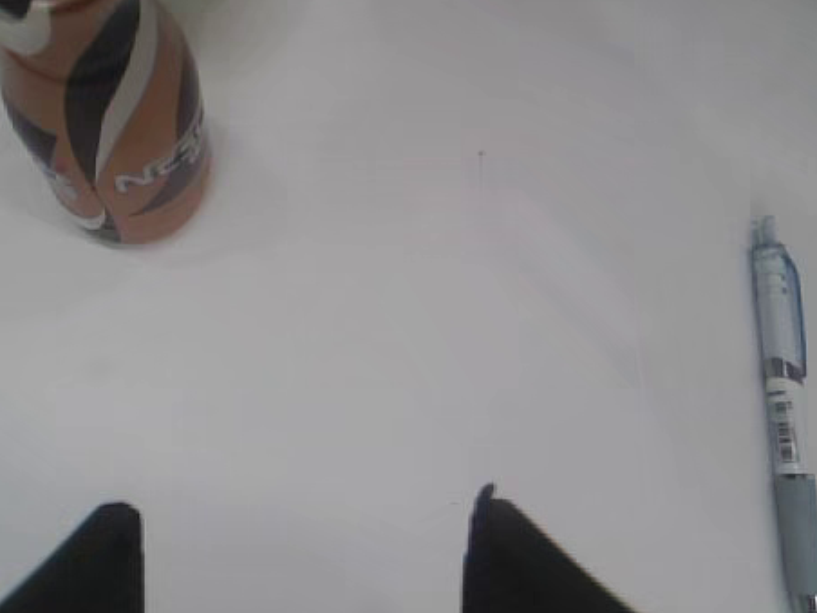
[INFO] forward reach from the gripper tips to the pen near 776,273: 0.212 m.
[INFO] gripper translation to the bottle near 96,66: Left 0.050 m, up 0.055 m, forward 0.128 m.
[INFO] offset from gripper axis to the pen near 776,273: Right 0.174 m, down 0.025 m.
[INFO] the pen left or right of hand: Right.
